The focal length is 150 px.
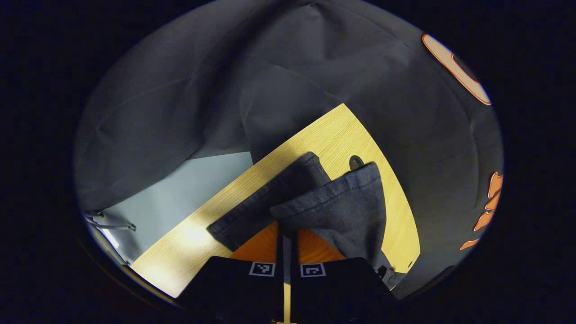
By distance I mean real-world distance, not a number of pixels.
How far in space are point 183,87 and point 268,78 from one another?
312mm

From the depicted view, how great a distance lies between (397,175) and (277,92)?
1.915 ft

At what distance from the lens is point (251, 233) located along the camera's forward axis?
0.564 feet

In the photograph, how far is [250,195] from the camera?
19.6cm

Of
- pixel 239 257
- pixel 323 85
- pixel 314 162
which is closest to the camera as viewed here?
pixel 239 257

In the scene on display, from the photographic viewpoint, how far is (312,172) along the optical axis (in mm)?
241

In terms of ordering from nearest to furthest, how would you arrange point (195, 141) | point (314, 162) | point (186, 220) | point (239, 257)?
point (239, 257), point (186, 220), point (314, 162), point (195, 141)

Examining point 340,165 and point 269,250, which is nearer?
point 269,250

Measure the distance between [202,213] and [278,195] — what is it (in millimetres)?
113

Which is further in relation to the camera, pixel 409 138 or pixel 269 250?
pixel 409 138

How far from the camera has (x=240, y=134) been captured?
0.797m

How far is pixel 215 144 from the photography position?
794 millimetres

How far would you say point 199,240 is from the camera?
0.145m

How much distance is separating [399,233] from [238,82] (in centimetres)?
88.1

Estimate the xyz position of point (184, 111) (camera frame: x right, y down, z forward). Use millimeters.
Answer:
(-380, -225, 396)

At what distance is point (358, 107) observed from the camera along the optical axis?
0.391 m

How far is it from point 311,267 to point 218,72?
0.551 metres

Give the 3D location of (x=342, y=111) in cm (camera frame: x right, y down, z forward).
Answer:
(15.5, -17.2, 36.0)

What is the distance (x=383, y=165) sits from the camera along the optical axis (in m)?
0.368

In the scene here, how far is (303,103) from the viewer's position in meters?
0.506

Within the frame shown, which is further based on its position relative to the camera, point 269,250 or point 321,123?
point 321,123

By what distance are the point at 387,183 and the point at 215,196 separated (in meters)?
0.440

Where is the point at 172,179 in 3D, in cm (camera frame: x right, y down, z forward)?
(-79.8, 11.3, 76.0)
